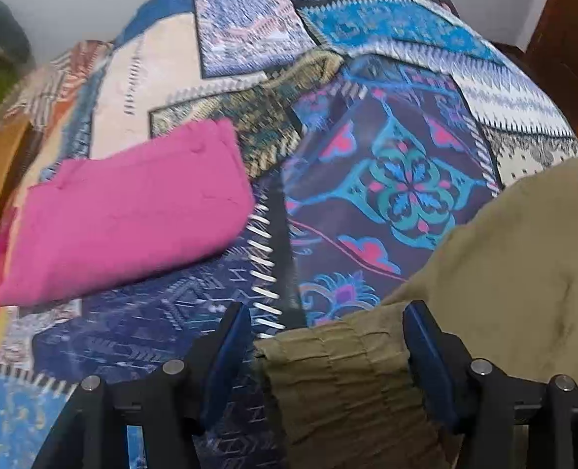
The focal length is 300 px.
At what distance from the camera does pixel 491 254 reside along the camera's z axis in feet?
0.41

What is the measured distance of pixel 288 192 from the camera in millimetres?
203

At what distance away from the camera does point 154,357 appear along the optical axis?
0.16 metres

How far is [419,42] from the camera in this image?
273mm

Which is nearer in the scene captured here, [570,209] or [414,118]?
[570,209]

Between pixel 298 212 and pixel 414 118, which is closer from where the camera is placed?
pixel 298 212

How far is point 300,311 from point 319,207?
7.0 cm

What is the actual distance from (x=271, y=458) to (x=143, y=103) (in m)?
0.40

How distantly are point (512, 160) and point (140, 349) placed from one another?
14.01 inches

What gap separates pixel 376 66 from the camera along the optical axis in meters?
0.24

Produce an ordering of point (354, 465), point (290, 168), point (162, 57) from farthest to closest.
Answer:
point (162, 57) > point (290, 168) > point (354, 465)

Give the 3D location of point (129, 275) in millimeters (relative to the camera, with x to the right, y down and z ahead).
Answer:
(-114, 29, 193)

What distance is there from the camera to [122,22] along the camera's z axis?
910 millimetres

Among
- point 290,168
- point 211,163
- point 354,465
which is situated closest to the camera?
point 354,465

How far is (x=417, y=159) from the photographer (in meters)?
0.21

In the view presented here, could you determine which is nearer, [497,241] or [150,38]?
[497,241]

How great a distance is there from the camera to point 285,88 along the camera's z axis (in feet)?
0.94

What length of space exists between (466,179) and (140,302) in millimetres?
256

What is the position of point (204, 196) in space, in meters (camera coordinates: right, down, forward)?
(-0.066, -0.029, 0.229)

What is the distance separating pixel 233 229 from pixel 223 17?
0.40 meters

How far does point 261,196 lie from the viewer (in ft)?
0.67

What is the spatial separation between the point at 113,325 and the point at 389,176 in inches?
8.30

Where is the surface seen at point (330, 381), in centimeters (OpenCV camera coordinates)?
(1.4, 5.4, 10.1)
